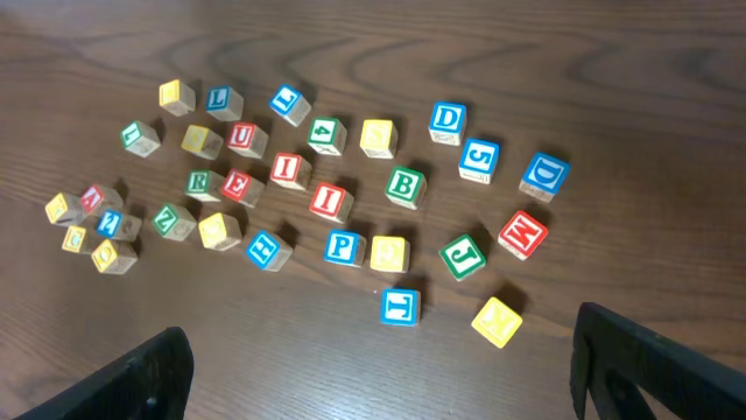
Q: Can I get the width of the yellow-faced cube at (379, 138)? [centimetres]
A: Approx. 3.5 cm
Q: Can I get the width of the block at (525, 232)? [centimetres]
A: Approx. 2.8 cm
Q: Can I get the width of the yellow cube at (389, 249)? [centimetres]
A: Approx. 3.3 cm
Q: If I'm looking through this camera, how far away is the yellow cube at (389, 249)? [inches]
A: Approx. 13.6 in
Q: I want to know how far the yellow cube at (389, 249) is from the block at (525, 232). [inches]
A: Approx. 4.6 in
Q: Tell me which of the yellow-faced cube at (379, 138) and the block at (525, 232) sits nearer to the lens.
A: The block
